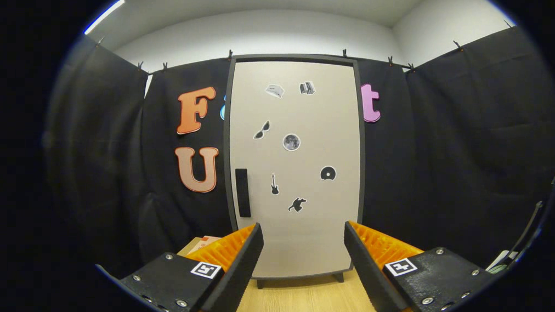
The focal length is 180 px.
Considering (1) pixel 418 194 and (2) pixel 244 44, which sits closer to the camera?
(1) pixel 418 194

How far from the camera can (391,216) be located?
966 millimetres

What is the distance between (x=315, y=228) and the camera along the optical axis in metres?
0.466

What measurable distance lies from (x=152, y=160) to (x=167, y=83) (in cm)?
61.1

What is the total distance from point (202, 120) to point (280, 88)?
70.0 centimetres

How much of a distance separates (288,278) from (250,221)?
294 millimetres

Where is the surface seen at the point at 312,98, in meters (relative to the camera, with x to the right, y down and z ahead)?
(0.093, -0.177, 0.457)

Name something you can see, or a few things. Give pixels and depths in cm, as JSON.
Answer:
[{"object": "black matt handle", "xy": [242, 192], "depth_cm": 44.6}]

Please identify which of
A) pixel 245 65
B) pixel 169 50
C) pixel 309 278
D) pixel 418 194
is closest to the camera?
pixel 245 65

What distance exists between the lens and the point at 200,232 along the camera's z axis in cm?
98.8

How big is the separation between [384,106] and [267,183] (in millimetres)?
982

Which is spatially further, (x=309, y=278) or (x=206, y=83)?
(x=206, y=83)

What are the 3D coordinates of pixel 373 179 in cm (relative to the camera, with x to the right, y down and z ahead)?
(57.7, 17.1, 97.6)

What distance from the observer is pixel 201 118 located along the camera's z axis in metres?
0.992

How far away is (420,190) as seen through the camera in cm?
89.9

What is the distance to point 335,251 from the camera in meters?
0.471

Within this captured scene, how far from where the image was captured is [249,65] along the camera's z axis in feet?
1.489

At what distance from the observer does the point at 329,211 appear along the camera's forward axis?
18.29 inches
